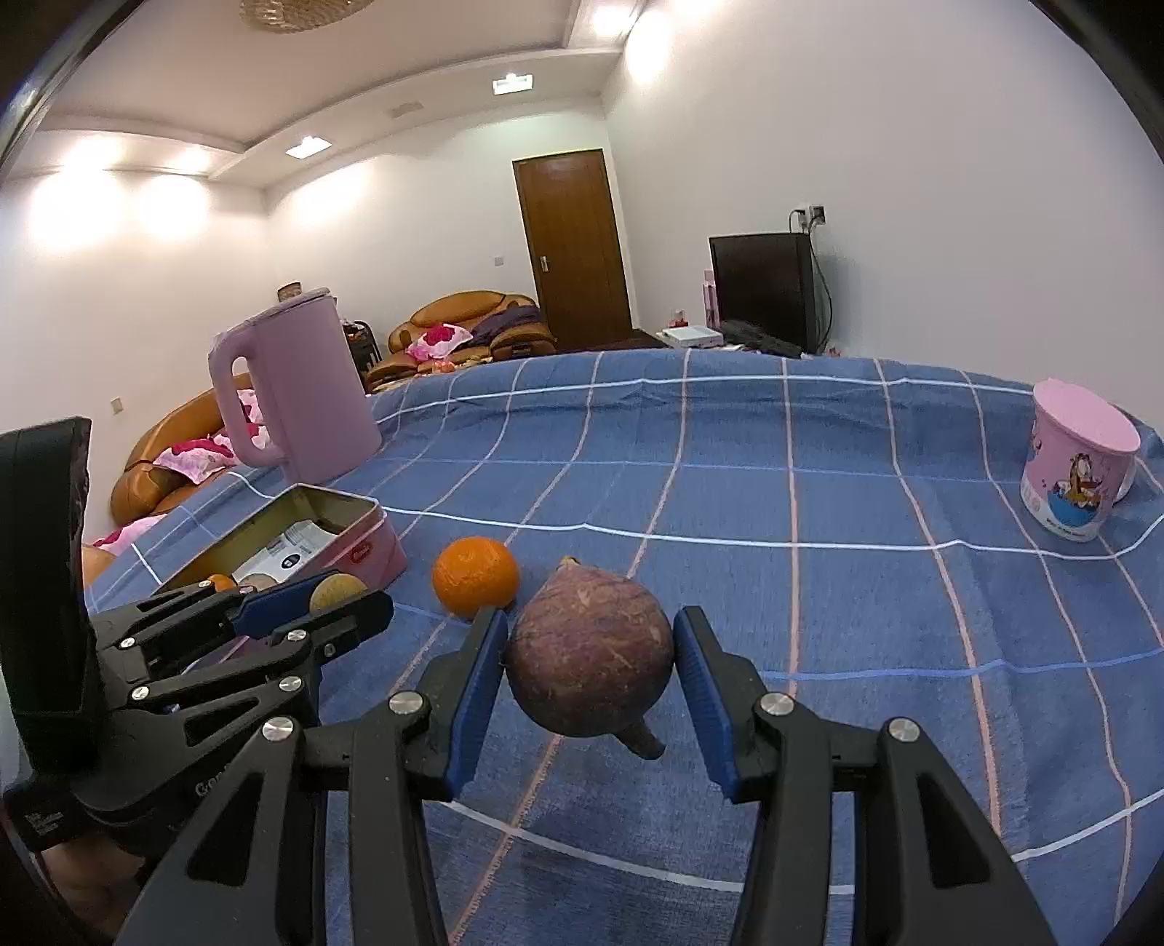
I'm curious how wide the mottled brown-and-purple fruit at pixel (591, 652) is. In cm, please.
4

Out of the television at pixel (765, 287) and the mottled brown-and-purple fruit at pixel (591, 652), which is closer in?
mottled brown-and-purple fruit

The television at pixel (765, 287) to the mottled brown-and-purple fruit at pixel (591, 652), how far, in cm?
182

